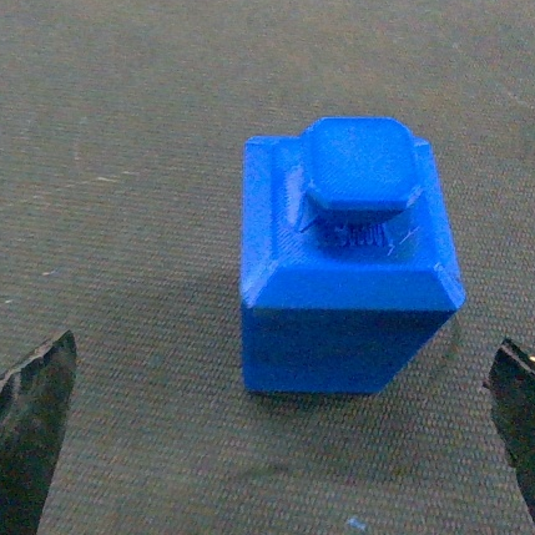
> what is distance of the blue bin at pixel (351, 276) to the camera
9.8 cm
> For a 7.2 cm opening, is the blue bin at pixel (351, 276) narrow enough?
yes
